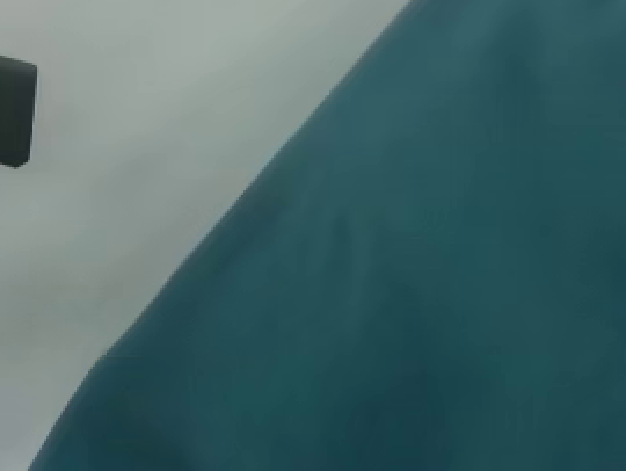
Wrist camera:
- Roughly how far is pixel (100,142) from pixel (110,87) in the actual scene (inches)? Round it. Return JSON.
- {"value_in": 1}
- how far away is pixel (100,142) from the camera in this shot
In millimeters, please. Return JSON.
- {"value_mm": 377}
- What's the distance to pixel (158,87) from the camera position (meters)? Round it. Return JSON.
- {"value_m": 0.38}
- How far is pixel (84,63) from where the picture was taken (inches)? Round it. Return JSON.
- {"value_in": 16}
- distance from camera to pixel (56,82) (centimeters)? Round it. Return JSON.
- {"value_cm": 40}
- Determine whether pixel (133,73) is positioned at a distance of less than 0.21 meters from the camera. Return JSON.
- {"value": false}
